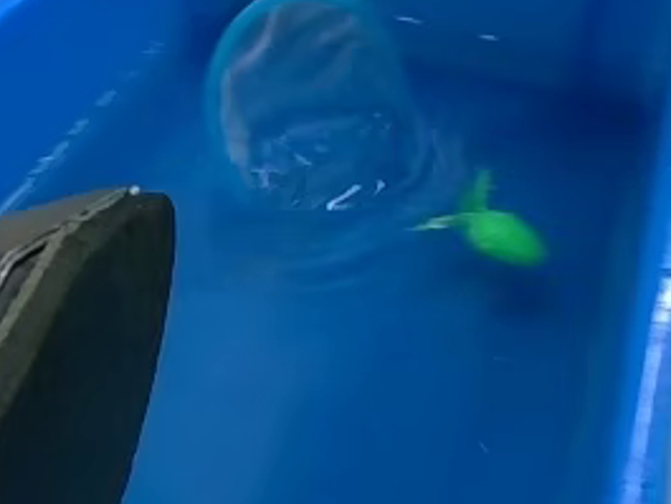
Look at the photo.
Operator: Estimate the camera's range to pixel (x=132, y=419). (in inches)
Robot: 3.5 in
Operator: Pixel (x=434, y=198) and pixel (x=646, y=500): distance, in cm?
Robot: 15.9 cm
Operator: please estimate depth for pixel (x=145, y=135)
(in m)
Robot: 0.324 m
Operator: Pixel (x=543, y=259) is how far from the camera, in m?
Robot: 0.287 m
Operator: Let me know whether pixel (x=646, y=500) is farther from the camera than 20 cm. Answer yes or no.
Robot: no
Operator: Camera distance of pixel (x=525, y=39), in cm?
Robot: 33.1 cm
